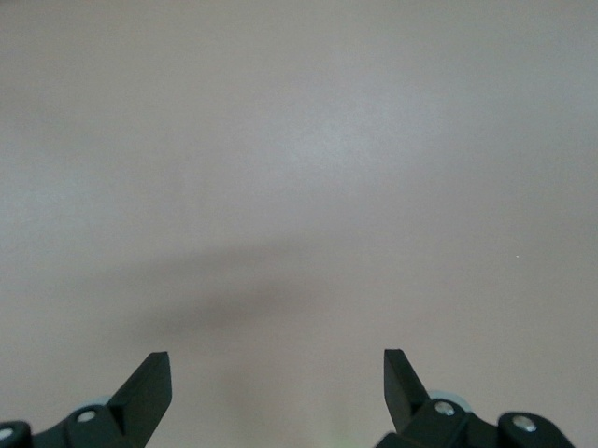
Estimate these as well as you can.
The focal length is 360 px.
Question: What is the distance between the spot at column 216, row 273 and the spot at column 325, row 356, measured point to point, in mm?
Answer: 252 millimeters

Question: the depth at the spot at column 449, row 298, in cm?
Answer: 65.9 centimeters

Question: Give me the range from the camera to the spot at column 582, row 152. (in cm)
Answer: 63.4 centimeters

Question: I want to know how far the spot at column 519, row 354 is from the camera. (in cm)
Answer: 67.2 centimeters

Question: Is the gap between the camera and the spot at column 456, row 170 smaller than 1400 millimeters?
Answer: yes

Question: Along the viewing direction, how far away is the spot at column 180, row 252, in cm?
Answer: 64.2 centimeters

